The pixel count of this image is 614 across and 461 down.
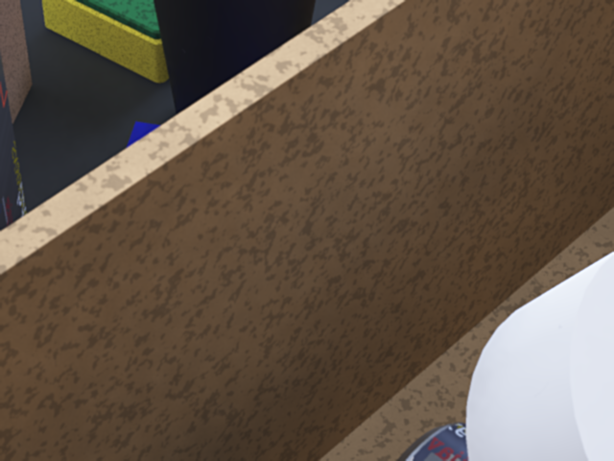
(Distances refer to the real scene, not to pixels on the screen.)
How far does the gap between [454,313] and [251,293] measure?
15.8 centimetres

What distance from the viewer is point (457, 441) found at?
473 mm

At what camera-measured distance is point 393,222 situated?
50.5 centimetres

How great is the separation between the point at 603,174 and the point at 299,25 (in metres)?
0.14

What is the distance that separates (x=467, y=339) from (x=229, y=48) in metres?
0.15

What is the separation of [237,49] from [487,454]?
267mm

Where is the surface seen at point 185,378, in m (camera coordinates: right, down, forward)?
(-0.037, 0.045, 0.458)

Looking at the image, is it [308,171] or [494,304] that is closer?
[308,171]

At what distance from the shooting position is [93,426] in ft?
1.42

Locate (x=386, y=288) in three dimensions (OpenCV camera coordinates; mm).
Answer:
(28, 20, 532)

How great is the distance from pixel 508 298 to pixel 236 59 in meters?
0.15

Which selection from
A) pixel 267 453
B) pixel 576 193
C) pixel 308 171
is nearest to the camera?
pixel 308 171

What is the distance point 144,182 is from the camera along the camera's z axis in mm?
380

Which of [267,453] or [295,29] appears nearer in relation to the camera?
[267,453]

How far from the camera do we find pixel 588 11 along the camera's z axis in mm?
524

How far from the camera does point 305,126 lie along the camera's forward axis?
0.42 meters

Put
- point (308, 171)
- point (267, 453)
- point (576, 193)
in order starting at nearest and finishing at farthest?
point (308, 171) < point (267, 453) < point (576, 193)

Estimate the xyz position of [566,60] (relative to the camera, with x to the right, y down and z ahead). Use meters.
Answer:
(0.092, -0.060, 0.535)

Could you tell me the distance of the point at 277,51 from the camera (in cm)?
40.9

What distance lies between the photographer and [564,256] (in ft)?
2.13

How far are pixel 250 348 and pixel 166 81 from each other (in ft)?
0.87

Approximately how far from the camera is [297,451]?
1.831 feet
